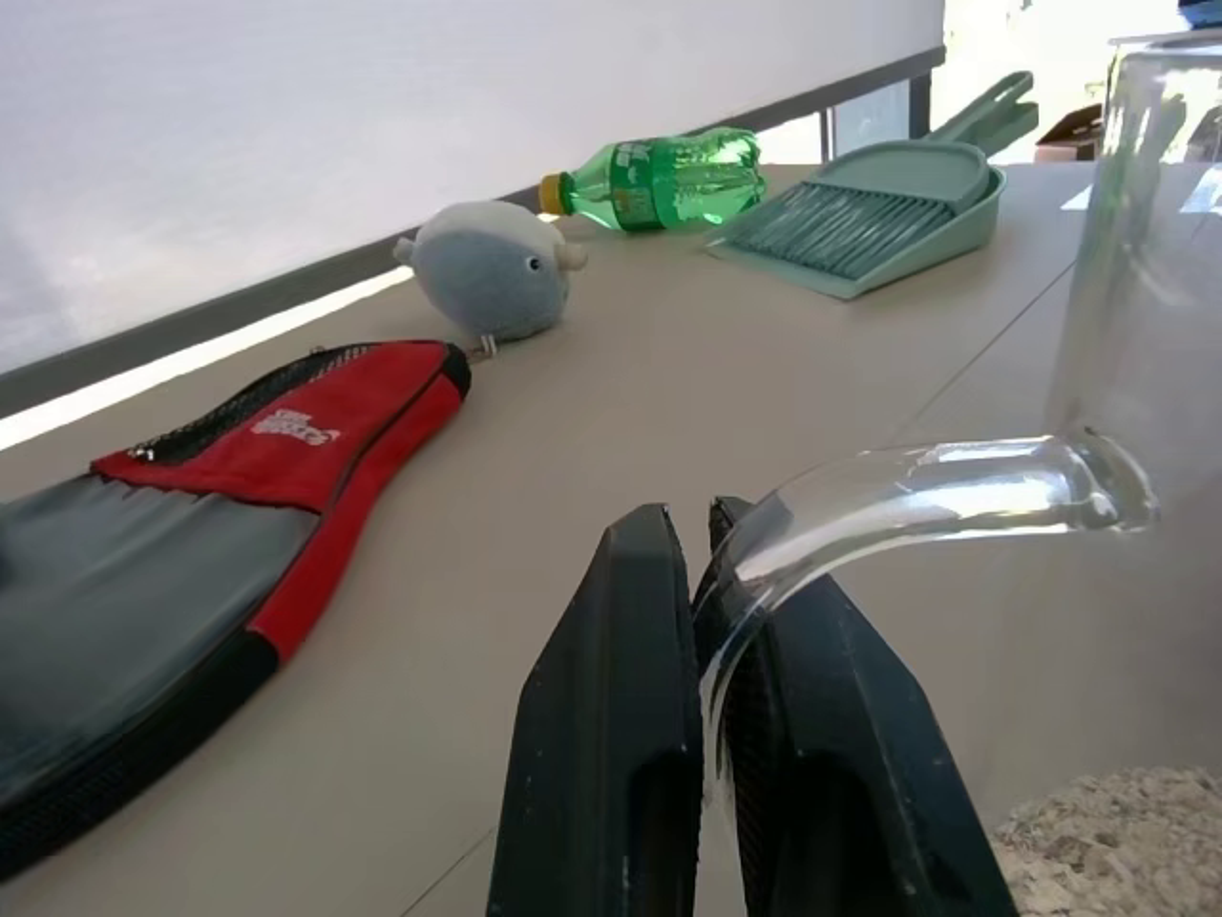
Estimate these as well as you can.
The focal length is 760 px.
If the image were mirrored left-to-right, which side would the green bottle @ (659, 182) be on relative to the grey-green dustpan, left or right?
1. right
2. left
1
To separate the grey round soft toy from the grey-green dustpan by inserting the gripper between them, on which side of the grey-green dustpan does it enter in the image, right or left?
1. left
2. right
1
